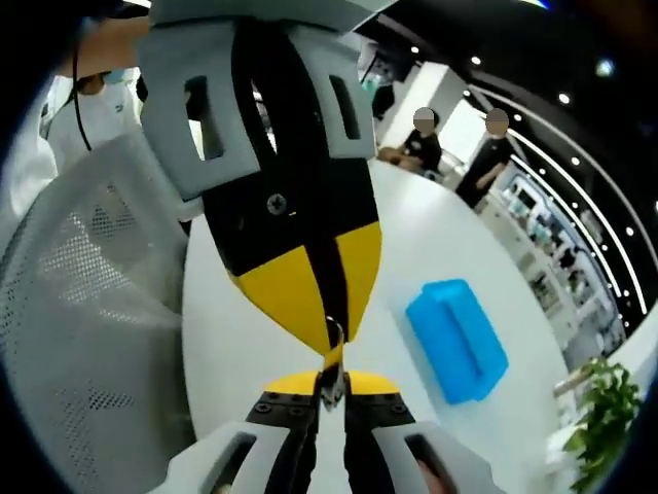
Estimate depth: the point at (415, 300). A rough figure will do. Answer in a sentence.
The point at (415, 300) has a depth from the camera of 27 centimetres.
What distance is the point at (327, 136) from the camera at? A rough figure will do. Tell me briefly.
The depth of the point at (327, 136) is 6 centimetres.
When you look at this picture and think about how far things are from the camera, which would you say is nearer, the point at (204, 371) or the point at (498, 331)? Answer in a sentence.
Weighing the point at (204, 371) against the point at (498, 331) for camera distance, the nearer is the point at (204, 371).
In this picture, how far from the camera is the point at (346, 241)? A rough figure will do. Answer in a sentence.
The point at (346, 241) has a depth from the camera of 7 centimetres.
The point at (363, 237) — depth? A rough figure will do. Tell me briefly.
The depth of the point at (363, 237) is 7 centimetres.
